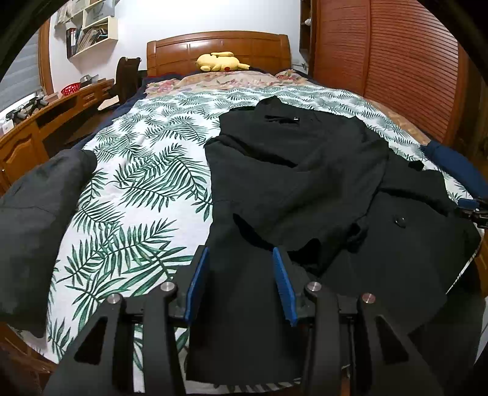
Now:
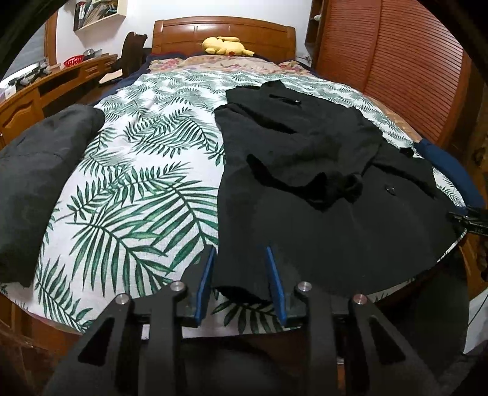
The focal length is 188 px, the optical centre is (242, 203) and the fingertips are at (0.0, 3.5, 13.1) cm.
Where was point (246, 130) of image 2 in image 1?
[236, 172]
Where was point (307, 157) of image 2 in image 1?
[302, 203]
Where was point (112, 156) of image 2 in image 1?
[103, 207]
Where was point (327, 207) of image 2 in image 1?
[325, 269]
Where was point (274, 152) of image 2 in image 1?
[262, 206]
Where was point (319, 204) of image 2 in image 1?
[315, 269]
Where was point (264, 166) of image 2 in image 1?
[251, 227]
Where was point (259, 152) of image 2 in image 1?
[246, 207]
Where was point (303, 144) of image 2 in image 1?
[296, 187]
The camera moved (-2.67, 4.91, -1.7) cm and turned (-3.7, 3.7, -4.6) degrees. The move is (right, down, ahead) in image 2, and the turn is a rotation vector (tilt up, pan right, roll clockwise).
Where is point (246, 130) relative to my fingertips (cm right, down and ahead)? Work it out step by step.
In image 1: (236, 172)
Lens distortion: too large to triangulate
Depth ≈ 26.9 cm
Right of the camera ≈ 0.7 cm
Down from the camera ≈ -11.0 cm
Offset = (right, down, depth) - fingertips = (0.7, -11.0, 26.9) - (0.0, 3.5, 13.1) = (0.7, -14.5, 13.8) cm
If I closed now, would that point be between the fingertips? no
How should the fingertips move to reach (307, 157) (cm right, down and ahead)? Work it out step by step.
In image 1: (302, 203)
Lens distortion: too large to triangulate
Depth ≈ 21.1 cm
Right of the camera ≈ 7.9 cm
Down from the camera ≈ -5.5 cm
Offset = (right, down, depth) - fingertips = (7.9, -5.5, 21.1) - (0.0, 3.5, 13.1) = (7.9, -9.0, 8.0) cm
If I closed now, would that point be between the fingertips? no
